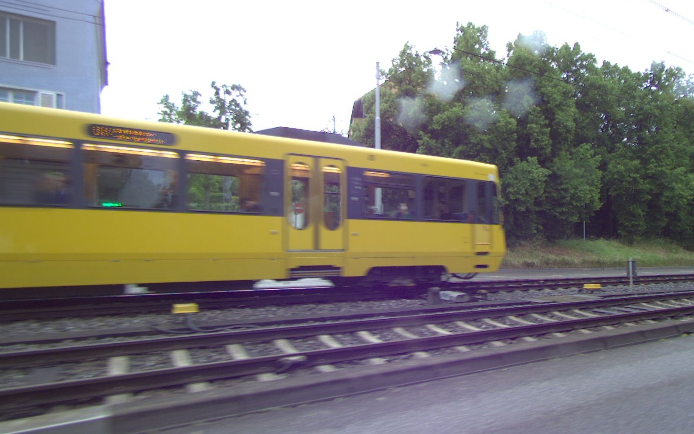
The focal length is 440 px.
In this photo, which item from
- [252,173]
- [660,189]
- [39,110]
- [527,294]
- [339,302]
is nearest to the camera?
[39,110]

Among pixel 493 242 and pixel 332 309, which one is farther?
pixel 493 242

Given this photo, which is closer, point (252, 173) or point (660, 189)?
point (252, 173)

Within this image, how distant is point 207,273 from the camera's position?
8.92 meters

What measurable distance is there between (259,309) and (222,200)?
7.27 feet

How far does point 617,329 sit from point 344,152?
6529 millimetres

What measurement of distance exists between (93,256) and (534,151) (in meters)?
27.7

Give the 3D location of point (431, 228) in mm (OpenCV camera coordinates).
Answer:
(2208, 296, 11264)

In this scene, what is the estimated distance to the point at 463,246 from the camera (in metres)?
11.7

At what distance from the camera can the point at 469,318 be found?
7.83 m

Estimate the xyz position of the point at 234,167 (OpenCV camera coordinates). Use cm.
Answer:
(-286, -120, 1155)

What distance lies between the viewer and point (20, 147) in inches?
308

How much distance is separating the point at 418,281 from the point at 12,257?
8463 mm

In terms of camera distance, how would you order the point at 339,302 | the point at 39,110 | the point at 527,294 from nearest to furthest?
the point at 39,110
the point at 339,302
the point at 527,294

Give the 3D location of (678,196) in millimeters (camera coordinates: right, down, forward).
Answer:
(26704, -1623, 33797)

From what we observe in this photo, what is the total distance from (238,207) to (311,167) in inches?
72.2

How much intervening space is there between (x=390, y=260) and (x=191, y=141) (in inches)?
200

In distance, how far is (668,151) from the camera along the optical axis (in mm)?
36889

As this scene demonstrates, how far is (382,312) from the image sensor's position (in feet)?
27.9

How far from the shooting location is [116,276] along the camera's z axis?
27.1ft

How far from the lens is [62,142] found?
973cm

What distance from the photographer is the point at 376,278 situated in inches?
439
